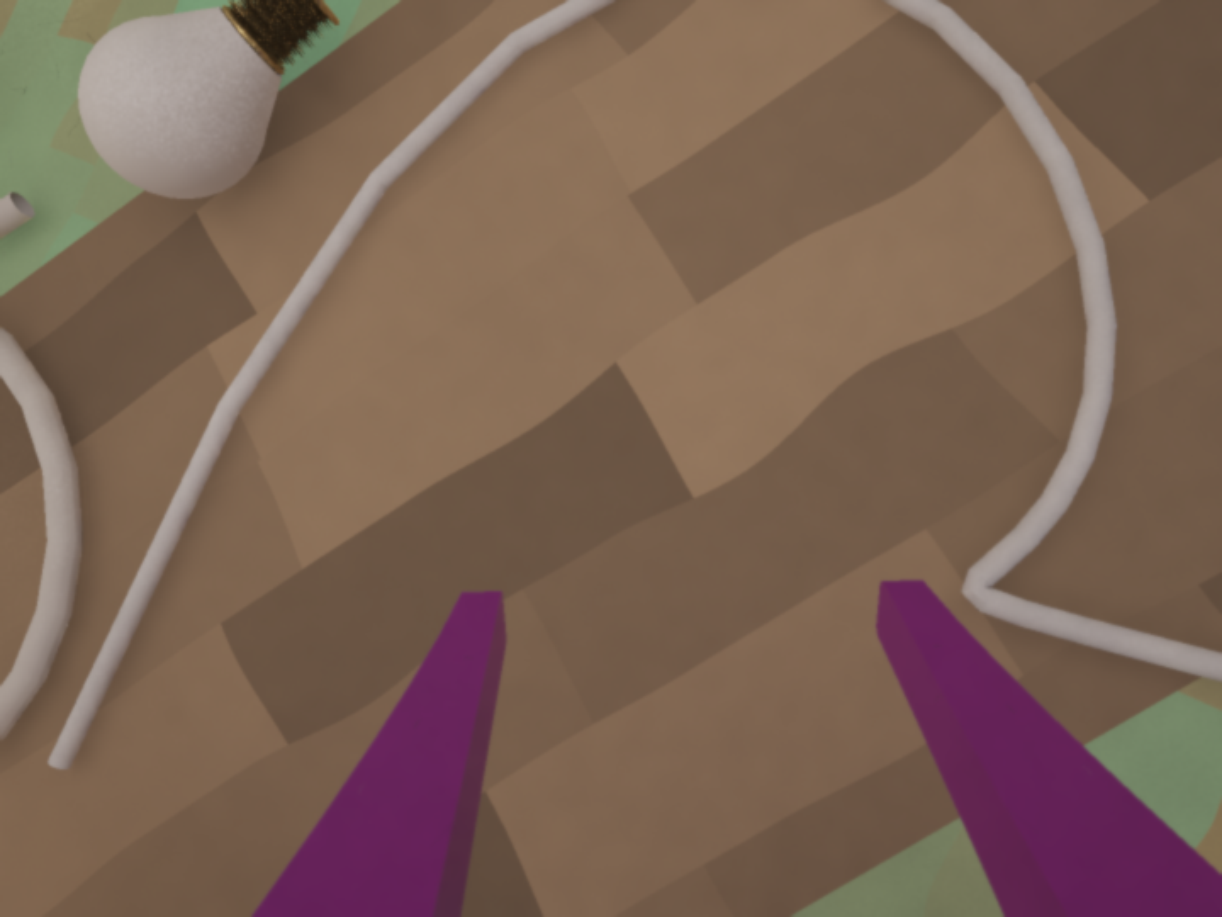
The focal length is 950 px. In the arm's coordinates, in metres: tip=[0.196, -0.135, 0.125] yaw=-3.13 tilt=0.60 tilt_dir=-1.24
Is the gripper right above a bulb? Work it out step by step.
Bulb: at (192, 92)
Spot straight below the gripper: (719, 610)
Offset right in the picture ≈ -0.094 m
Offset up in the picture ≈ 0.101 m
Picture right, in the arm's axes = (cos(yaw), sin(yaw)) = (cos(-3.13), sin(-3.13)) = (-1.000, -0.012)
Picture up, in the arm's axes = (-sin(yaw), cos(yaw)) = (0.012, -1.000)
Move = offset right × picture right + offset up × picture up = -0.094 × (-1.000, -0.012) + 0.101 × (0.012, -1.000) = (0.095, -0.100) m
New position = tip + move = (0.196, -0.135) + (0.095, -0.100) = (0.291, -0.235) m
Length of the move = √(0.095² + (-0.100)²) = 0.138 m
Lined up (within 0.02 m)? 0.138 ≥ 0.02, so no
